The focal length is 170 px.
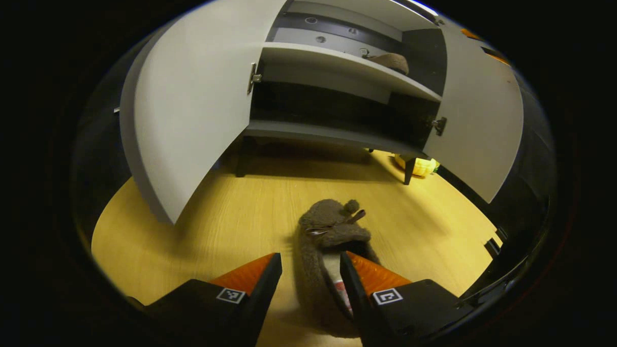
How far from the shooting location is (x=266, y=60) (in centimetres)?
34.5

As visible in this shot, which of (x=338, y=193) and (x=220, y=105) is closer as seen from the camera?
(x=220, y=105)

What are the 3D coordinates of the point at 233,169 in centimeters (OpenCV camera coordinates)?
(-19.0, -1.3, 37.9)

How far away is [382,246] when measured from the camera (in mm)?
241

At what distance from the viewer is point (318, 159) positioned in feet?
1.63

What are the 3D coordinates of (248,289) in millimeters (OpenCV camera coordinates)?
(-38, 82, 72)

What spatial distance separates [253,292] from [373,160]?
58.6cm

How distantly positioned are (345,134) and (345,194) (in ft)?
0.51

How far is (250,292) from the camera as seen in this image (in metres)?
0.07

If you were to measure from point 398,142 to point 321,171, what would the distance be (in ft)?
0.82

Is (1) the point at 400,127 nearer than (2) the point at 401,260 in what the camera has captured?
No

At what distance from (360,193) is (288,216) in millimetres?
190

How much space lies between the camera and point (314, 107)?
54.8 cm

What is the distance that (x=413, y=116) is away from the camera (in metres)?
0.43

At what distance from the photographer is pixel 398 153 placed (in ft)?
1.17

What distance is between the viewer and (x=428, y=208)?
0.36 metres

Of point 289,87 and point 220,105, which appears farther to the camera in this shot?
point 289,87

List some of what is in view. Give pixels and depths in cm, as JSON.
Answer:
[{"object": "shoe cabinet", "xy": [338, 75], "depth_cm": 47.7}, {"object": "floor", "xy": [275, 225], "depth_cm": 25.6}]
